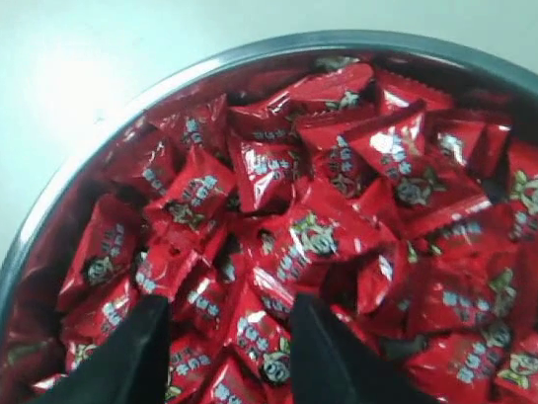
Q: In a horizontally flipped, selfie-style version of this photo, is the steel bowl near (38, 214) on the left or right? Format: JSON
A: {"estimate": "right"}
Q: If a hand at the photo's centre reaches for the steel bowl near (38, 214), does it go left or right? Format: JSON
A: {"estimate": "left"}
